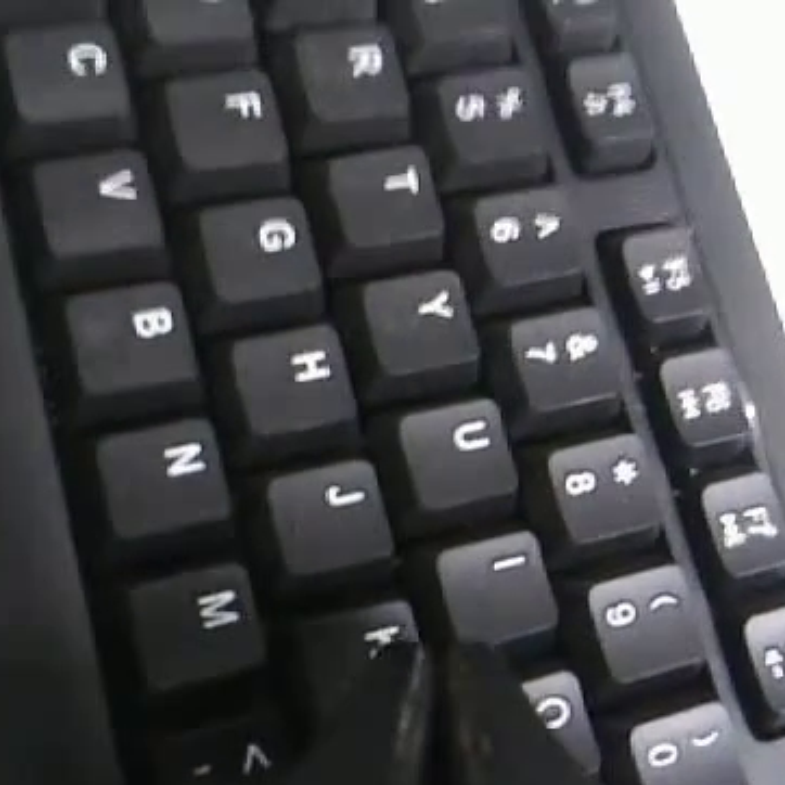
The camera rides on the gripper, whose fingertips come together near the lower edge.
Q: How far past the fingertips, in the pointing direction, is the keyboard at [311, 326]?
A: 4.1 cm
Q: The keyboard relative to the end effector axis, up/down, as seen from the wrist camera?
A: 4.2 cm up
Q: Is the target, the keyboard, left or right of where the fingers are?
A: left
